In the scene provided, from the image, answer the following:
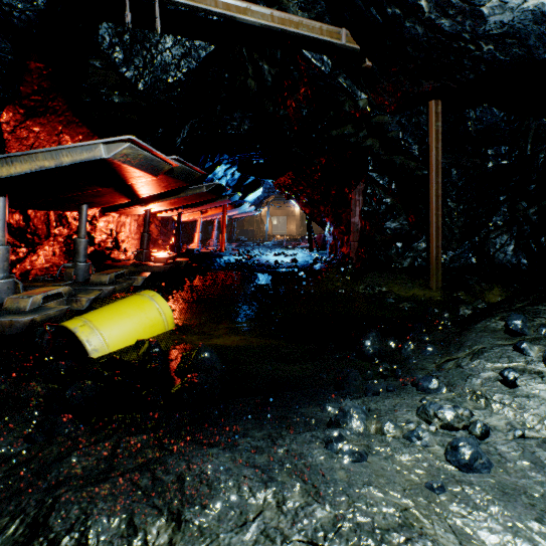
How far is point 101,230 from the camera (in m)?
10.8

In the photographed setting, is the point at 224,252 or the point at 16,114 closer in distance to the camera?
the point at 16,114

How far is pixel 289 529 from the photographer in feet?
4.01

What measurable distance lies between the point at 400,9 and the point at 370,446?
4664mm

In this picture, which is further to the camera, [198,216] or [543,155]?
[198,216]

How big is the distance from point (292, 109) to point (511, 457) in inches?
287

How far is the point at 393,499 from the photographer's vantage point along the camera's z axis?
134 cm

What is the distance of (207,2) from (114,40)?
3484mm

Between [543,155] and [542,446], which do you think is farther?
[543,155]

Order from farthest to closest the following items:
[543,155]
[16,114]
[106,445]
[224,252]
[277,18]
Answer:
[224,252] → [543,155] → [16,114] → [277,18] → [106,445]

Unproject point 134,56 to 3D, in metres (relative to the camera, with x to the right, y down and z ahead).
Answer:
(-2.83, -4.43, 6.69)

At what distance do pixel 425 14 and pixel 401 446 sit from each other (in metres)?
4.29

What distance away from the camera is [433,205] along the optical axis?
6140mm

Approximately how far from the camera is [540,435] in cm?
187

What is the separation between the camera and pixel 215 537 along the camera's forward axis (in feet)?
4.00

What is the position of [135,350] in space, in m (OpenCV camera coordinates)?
(-1.61, 0.91, 3.84)

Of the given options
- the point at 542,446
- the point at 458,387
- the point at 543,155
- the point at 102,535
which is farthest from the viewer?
the point at 543,155

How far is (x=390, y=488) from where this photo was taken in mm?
1423

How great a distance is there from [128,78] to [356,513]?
26.8ft

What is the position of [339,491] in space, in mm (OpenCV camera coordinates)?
(288, 939, 1377)

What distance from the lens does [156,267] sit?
8.50 m

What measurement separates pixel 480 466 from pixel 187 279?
25.8 ft

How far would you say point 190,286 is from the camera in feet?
25.2
